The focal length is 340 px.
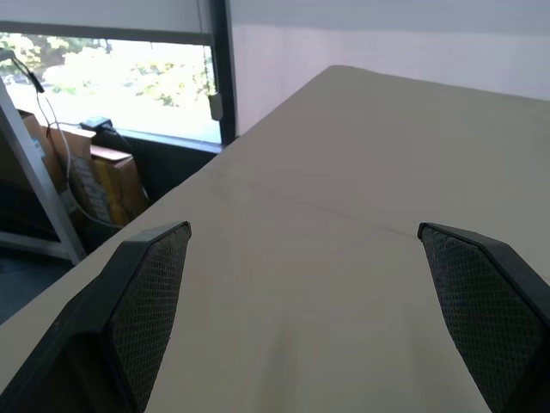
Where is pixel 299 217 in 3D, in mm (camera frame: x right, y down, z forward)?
(21, 8, 295)

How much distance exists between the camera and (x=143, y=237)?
8.2cm

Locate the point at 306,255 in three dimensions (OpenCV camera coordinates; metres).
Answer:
(0.023, 0.036, 0.255)

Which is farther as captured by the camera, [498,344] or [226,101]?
[226,101]

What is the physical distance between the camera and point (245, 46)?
908mm

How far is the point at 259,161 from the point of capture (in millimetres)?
370

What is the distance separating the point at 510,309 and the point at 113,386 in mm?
78

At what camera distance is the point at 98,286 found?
65 mm

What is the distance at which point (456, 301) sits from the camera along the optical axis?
0.275 feet

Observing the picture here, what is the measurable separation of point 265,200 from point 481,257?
0.247m

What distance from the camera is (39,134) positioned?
101.0 cm

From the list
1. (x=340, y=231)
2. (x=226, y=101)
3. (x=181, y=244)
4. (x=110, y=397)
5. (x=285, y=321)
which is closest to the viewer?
(x=110, y=397)

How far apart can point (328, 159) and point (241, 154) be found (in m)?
0.097

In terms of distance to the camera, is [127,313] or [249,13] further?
[249,13]

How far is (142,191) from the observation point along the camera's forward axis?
3.710 feet

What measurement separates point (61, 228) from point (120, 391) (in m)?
1.209

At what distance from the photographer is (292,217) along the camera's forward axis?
295 millimetres

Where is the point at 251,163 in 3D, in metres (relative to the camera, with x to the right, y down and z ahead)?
(-0.025, -0.047, 0.364)

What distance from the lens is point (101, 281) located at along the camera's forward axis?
6.6 centimetres

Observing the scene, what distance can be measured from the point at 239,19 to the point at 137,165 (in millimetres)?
542

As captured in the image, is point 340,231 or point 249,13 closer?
point 340,231

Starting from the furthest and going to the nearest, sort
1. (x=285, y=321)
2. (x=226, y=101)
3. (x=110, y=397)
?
(x=226, y=101) → (x=285, y=321) → (x=110, y=397)
